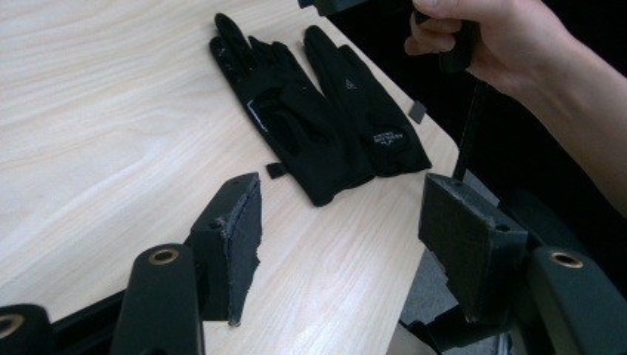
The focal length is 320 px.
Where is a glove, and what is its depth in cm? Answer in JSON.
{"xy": [354, 90], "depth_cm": 37.0}
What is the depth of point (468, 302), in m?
0.078
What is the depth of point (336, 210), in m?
0.286
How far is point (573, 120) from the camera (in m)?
0.248
